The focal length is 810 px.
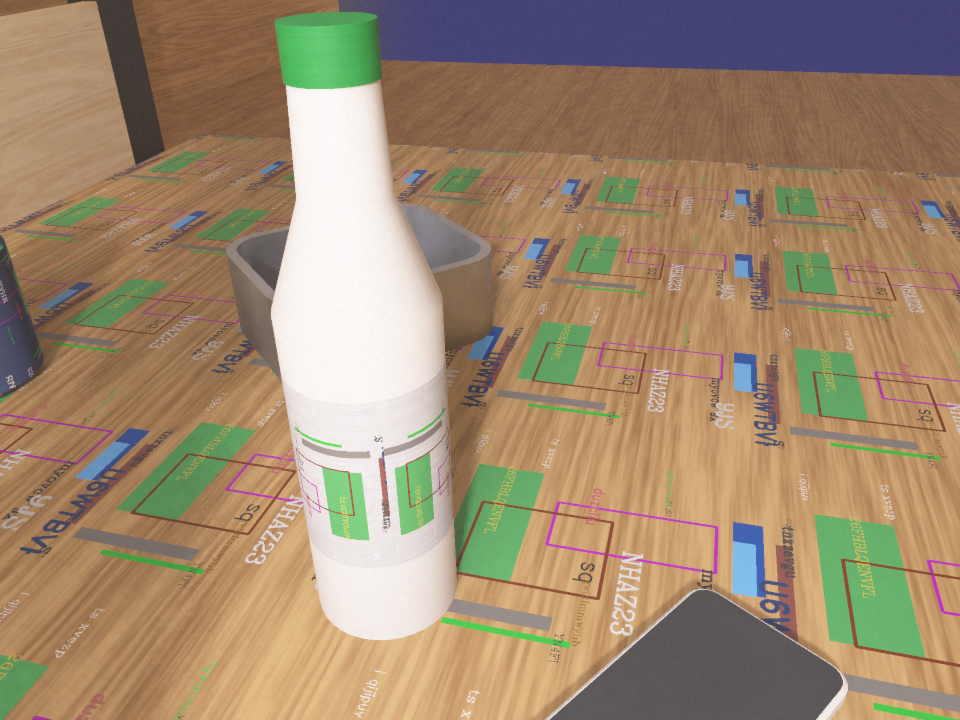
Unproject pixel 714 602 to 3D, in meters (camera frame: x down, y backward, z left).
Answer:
(0.099, -0.332, -0.096)

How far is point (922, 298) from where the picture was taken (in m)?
0.58

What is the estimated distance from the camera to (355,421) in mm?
275

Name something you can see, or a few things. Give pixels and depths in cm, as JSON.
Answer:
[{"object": "bottle", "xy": [361, 346], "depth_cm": 26.1}]

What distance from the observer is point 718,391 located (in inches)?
19.06

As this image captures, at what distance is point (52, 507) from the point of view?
1.332 feet

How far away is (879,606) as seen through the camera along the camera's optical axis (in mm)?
339

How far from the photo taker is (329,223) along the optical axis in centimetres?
25.3

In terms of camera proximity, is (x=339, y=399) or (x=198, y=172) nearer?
(x=339, y=399)

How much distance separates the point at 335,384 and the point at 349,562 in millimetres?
81

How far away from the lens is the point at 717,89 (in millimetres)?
3963

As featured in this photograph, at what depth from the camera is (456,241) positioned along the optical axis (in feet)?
1.86

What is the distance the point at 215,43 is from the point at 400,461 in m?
4.47

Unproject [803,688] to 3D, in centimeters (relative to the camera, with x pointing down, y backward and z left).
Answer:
(12.0, -29.6, -11.8)

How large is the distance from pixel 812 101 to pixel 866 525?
12.464ft

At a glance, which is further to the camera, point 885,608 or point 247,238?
point 247,238

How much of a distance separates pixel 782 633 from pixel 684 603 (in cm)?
3.8

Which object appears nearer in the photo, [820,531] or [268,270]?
[820,531]
